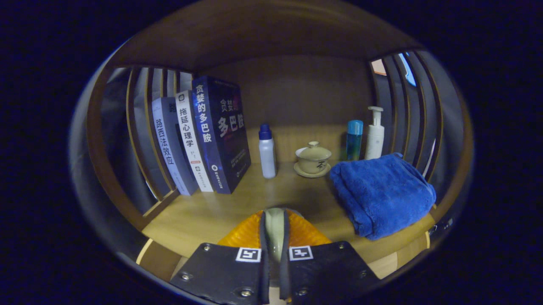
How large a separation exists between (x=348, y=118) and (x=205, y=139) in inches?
13.96

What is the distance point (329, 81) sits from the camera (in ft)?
0.965

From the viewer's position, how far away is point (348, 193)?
18.5 centimetres

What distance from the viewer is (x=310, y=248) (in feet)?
0.193

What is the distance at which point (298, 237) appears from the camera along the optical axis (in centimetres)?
8.0

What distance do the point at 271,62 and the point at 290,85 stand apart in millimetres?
96

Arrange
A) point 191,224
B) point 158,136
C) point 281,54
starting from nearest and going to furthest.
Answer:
point 191,224 → point 158,136 → point 281,54

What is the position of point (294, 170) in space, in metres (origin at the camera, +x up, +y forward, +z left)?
(-0.035, 0.350, -0.048)

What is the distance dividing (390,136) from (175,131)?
493 millimetres

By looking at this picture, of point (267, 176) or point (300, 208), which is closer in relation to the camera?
point (300, 208)

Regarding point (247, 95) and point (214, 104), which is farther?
point (247, 95)

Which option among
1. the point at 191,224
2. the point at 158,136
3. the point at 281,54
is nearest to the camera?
the point at 191,224

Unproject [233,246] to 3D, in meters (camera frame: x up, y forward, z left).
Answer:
(-0.063, 0.066, 0.026)

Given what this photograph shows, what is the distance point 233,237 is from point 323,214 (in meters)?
0.162

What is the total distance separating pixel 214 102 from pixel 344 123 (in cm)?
32.5

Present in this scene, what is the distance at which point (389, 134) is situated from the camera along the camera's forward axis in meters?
0.259

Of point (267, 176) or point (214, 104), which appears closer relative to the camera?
point (214, 104)

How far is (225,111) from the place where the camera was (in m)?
0.252

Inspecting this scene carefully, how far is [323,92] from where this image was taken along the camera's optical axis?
309 millimetres

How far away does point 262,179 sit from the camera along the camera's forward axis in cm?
31.8

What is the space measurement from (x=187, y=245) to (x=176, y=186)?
0.562 ft

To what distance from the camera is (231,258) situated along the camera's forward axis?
50 mm

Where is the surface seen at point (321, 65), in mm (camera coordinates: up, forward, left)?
(285, 274, -123)
